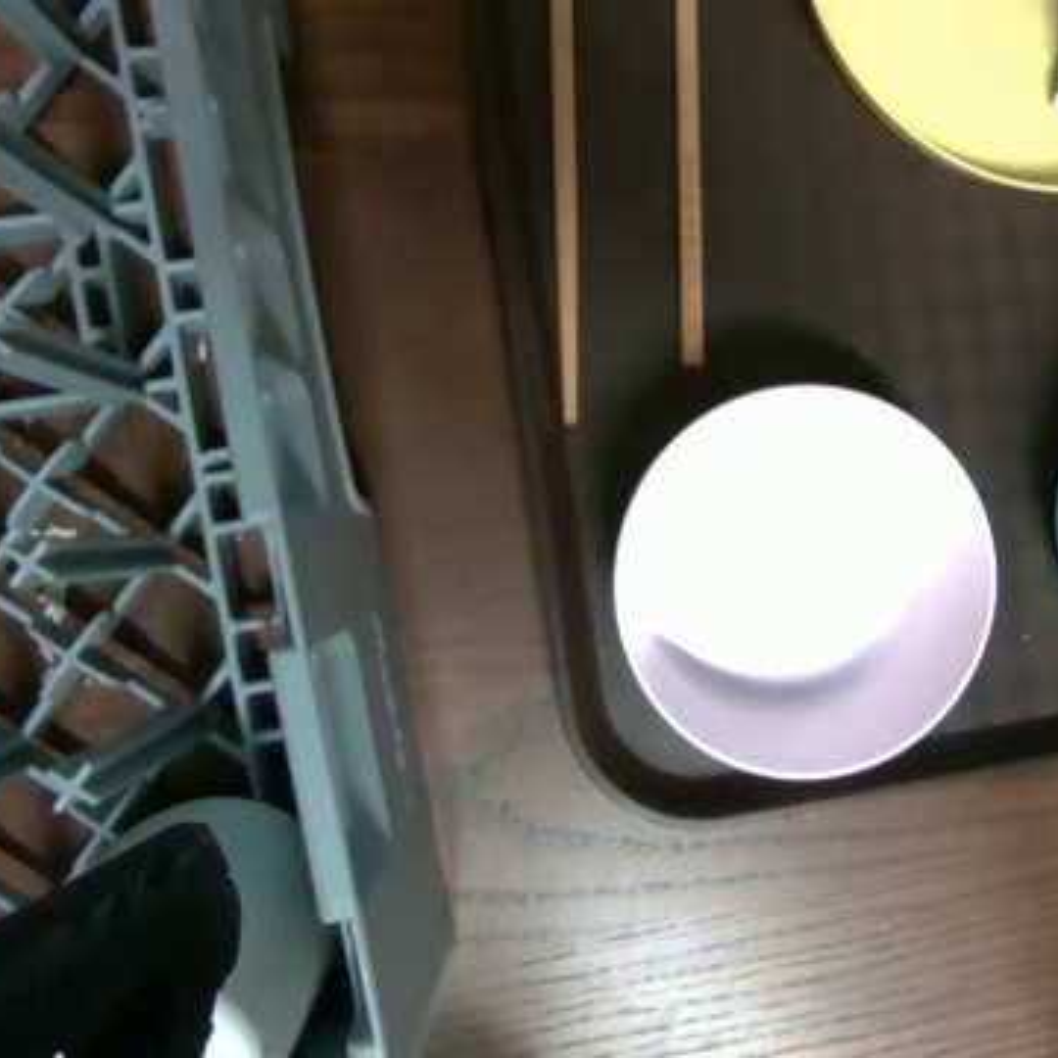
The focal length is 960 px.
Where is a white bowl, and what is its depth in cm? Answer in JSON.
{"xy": [803, 568], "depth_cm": 33.5}
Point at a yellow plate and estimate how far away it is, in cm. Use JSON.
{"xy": [947, 60], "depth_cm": 34.3}
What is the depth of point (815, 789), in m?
0.340
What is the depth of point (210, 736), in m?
0.297
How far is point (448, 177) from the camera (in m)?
0.324
